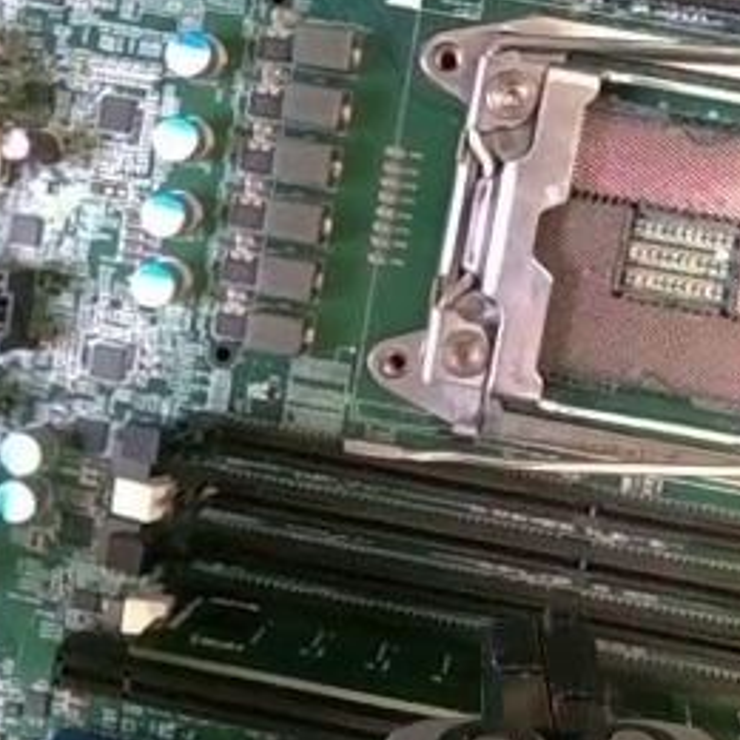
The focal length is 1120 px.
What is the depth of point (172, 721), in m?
0.22
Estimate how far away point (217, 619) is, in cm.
19.8
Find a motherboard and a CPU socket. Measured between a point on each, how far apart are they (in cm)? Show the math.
Motherboard: at (738, 203), depth ≈ 19.7 cm
CPU socket: at (681, 260), depth ≈ 19.9 cm
Gap in the image plane ≈ 1.4 cm
Depth gap = 19.9 - 19.7 = 0.2 cm
Distance = sqrt(gap in the image plane^2 + depth gap^2) = sqrt(1.4^2 + 0.2^2) = 1.4 cm
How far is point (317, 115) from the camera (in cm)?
19.7
